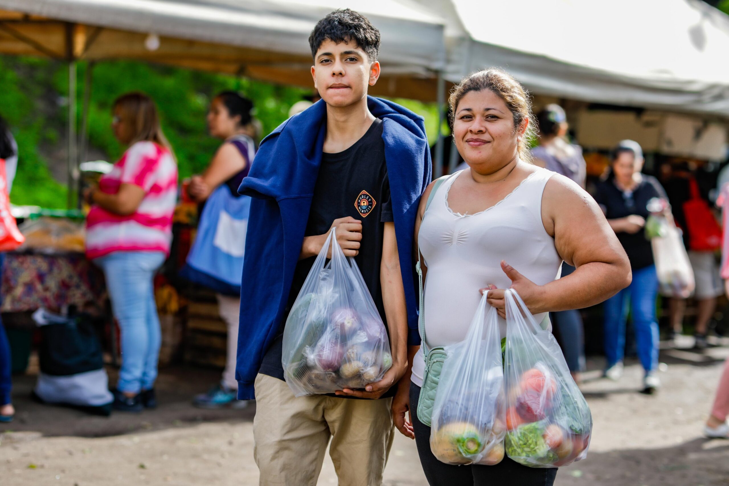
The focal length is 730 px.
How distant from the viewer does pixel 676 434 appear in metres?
5.26

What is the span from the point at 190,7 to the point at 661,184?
653 centimetres

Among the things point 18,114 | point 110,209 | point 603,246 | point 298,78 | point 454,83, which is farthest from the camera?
point 18,114

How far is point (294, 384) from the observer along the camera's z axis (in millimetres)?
2250

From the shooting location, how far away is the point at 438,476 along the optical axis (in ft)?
7.03

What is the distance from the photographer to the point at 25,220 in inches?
224

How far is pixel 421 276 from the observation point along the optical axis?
7.59ft

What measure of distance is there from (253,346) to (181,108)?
12.4 m

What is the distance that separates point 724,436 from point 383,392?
378 centimetres

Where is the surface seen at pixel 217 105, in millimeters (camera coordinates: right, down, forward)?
(-1028, -964, 5105)

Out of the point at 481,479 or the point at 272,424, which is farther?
the point at 272,424

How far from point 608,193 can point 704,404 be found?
1953mm

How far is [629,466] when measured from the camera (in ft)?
14.8

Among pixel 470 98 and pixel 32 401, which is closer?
pixel 470 98

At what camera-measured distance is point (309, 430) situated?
7.90 feet

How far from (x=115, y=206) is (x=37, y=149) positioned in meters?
9.93

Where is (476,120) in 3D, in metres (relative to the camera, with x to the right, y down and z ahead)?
(0.32, -0.35, 2.08)

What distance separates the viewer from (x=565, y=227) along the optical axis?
6.46 feet

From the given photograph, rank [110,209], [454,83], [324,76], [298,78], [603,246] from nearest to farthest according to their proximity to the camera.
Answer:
[603,246] → [324,76] → [110,209] → [454,83] → [298,78]

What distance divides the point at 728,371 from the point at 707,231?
13.6ft

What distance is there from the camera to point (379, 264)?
7.87 feet

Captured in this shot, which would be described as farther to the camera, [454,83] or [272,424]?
[454,83]

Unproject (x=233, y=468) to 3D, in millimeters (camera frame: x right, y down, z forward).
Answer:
(-729, 1252, 4059)
